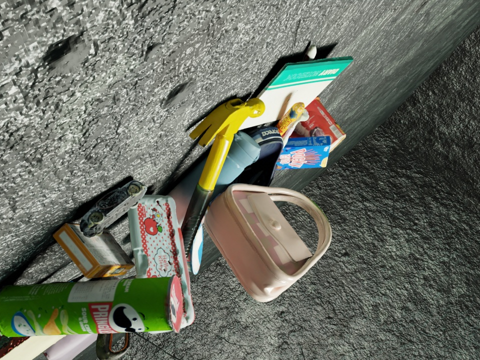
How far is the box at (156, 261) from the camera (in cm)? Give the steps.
Opposite edges: (158, 195), (181, 328)
Actual size across the view ≈ 20.1 cm
Apparent size = √((181 − 158)² + (328 − 195)²) = 135 px
Focal length ≈ 460 px
Depth = focal length × actual size / apparent size = 460 × 20.1 / 135 = 68.5 cm
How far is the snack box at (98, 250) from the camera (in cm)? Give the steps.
Opposite edges: (67, 222), (111, 276)
Actual size across the view ≈ 9.8 cm
Apparent size = √((111 − 67)² + (276 − 222)²) = 70 px
Depth = focal length × actual size / apparent size = 460 × 9.8 / 70 = 64.4 cm
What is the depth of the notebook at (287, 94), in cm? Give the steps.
Opposite edges: (239, 129), (352, 57)
Actual size across the view ≈ 22.3 cm
Apparent size = √((352 − 239)² + (129 − 57)²) = 134 px
Depth = focal length × actual size / apparent size = 460 × 22.3 / 134 = 76.6 cm
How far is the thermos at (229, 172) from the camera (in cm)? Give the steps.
Opposite edges: (176, 212), (258, 145)
Actual size across the view ≈ 18.5 cm
Apparent size = √((258 − 176)² + (212 − 145)²) = 106 px
Depth = focal length × actual size / apparent size = 460 × 18.5 / 106 = 80.3 cm
